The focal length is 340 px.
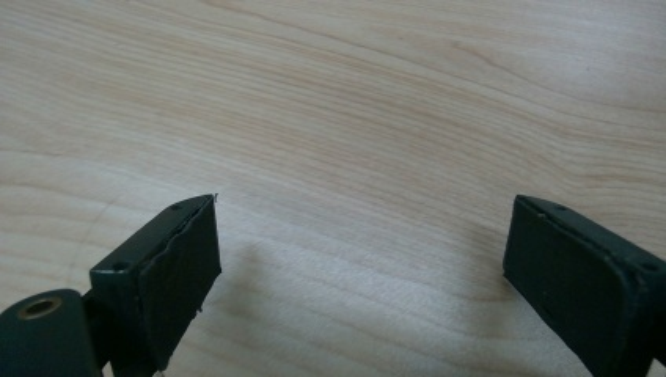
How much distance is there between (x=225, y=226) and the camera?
0.114m

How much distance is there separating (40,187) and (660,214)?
8.37 inches

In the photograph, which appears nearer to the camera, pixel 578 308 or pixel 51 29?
pixel 578 308

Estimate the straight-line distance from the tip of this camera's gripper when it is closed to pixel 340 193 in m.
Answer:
0.009

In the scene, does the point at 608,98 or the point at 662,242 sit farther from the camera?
the point at 608,98

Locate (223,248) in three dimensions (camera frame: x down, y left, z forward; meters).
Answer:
(0.020, 0.035, 0.111)

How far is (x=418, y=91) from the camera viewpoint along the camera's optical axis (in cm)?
13.2

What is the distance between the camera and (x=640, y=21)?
0.141m

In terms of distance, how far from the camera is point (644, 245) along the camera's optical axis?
0.345 ft

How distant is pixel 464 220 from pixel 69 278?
5.09 inches

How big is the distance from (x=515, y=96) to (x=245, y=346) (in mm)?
129

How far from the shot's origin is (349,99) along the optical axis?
0.132 metres

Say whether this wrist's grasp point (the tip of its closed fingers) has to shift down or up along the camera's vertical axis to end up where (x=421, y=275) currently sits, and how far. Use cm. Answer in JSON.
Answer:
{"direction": "down", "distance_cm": 2.1}

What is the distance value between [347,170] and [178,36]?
9.9cm

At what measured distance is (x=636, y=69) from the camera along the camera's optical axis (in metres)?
0.131

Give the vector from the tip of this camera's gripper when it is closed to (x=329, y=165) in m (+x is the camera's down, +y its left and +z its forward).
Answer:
(-0.014, 0.010, 0.009)

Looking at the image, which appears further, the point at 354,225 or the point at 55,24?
the point at 55,24

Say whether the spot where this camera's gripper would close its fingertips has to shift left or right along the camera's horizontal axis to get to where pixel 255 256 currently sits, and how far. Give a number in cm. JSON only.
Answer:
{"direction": "left", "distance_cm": 3.4}

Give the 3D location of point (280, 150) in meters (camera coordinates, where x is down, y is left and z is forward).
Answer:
(-0.014, 0.019, 0.125)

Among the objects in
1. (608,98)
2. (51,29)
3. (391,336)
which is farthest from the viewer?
(51,29)

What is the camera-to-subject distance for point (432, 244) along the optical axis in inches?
4.29

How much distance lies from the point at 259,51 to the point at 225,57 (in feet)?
0.048

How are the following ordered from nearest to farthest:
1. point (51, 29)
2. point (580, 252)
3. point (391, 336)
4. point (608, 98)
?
point (580, 252) < point (391, 336) < point (608, 98) < point (51, 29)

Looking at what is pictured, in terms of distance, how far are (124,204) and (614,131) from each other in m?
0.176

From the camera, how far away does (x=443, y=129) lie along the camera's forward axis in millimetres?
125

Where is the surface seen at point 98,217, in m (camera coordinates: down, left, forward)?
(0.010, 0.081, 0.118)

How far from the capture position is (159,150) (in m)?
0.127
